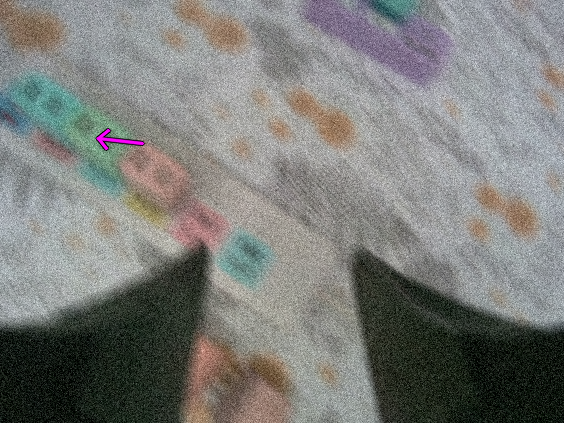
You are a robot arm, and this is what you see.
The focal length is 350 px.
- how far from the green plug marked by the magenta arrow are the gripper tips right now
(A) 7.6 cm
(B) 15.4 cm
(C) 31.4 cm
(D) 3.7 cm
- B
